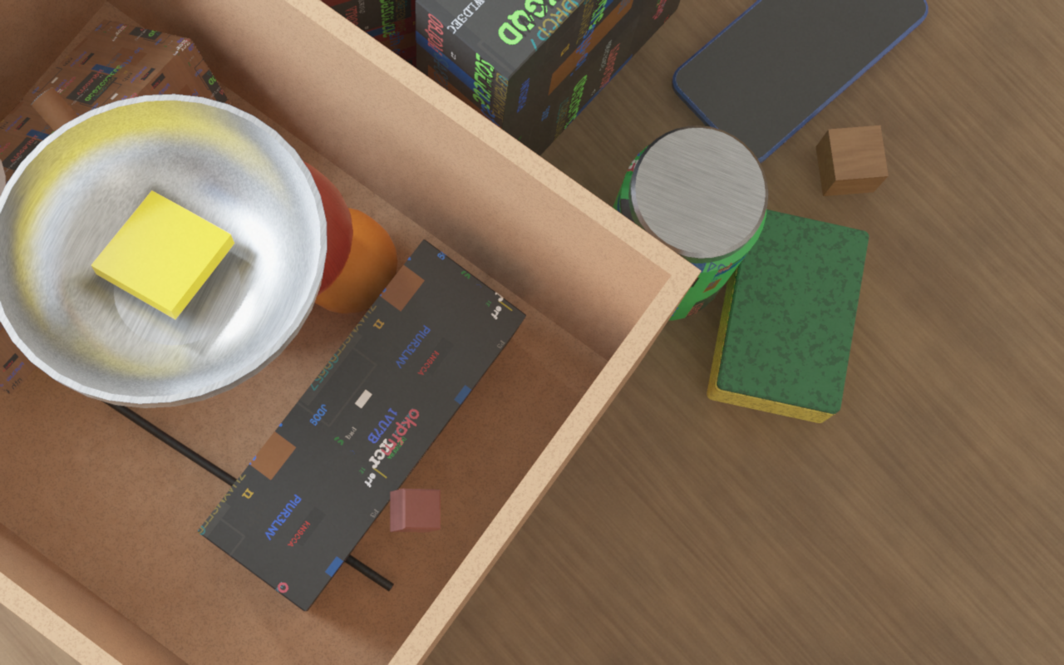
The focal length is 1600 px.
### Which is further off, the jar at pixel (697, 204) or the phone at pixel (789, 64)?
Probably the phone.

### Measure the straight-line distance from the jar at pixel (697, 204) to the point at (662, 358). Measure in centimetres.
It's about 14.9 centimeters.

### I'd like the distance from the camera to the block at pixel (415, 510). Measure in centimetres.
Approximately 82.1 centimeters.

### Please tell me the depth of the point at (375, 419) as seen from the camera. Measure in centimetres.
Estimated at 84.5 centimeters.

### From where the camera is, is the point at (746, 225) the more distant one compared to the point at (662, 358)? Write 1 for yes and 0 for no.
0

